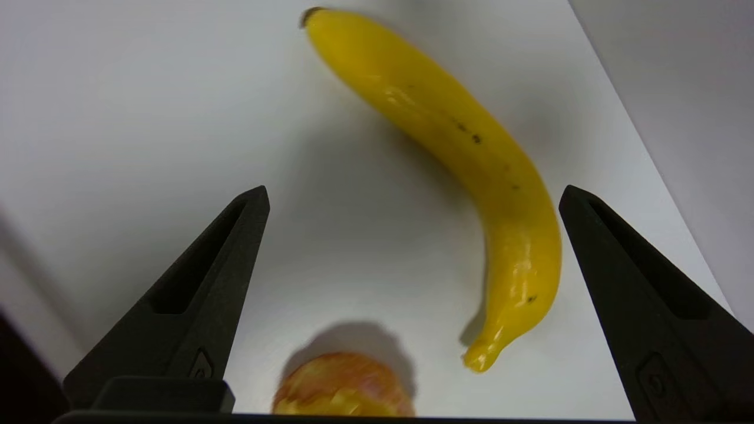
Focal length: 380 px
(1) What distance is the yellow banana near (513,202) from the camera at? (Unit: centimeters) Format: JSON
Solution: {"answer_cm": 19.0}
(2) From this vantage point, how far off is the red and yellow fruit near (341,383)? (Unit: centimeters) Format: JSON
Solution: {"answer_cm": 18.1}
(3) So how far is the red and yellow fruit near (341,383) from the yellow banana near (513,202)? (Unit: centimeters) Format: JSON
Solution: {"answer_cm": 12.1}
